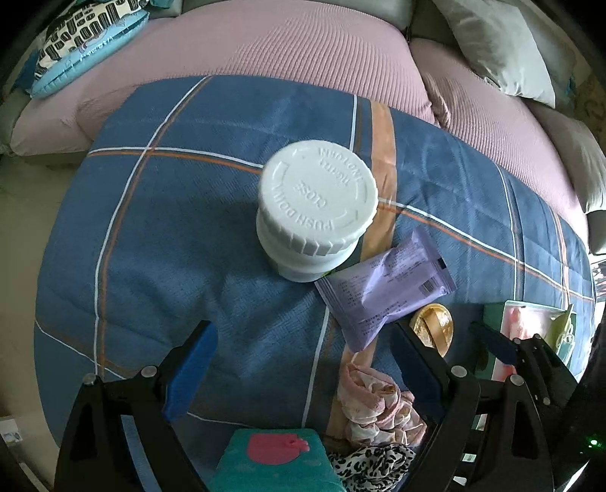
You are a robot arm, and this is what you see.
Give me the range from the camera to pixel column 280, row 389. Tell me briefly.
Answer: The distance between the lens and pixel column 280, row 389 is 0.157 m.
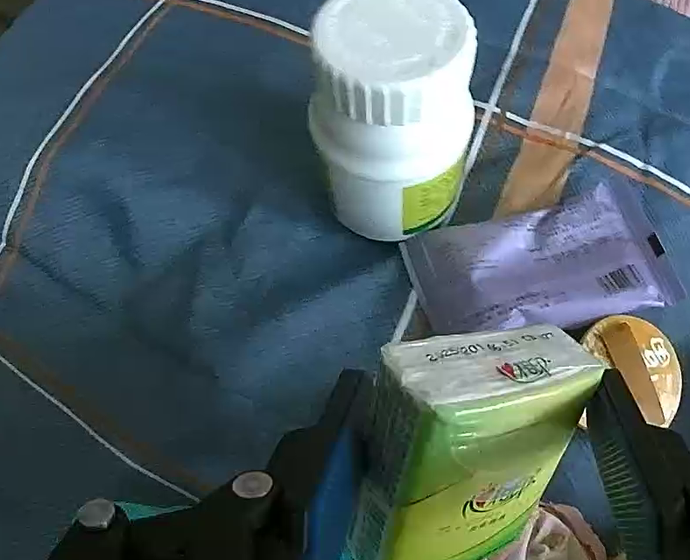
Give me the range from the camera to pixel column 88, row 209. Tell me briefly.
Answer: The distance between the lens and pixel column 88, row 209 is 0.235 m.
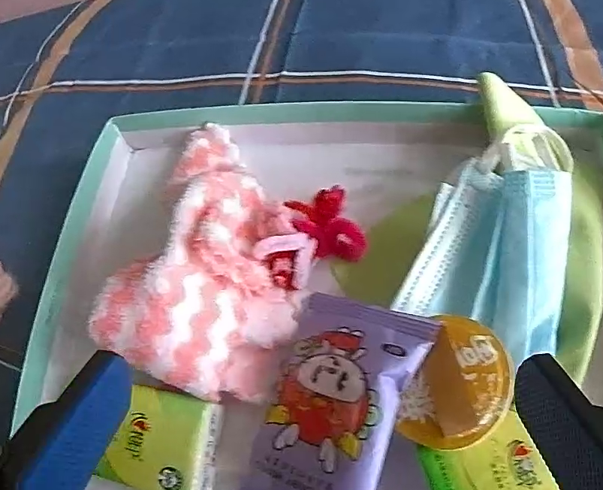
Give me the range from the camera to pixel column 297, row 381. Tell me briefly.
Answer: The distance between the lens and pixel column 297, row 381 is 0.177 m.
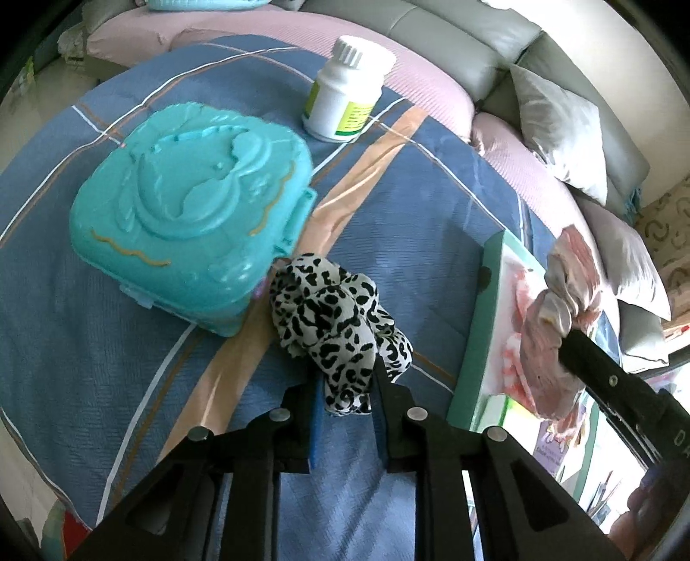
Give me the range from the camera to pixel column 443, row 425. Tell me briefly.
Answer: The distance between the lens and pixel column 443, row 425 is 0.071 m.
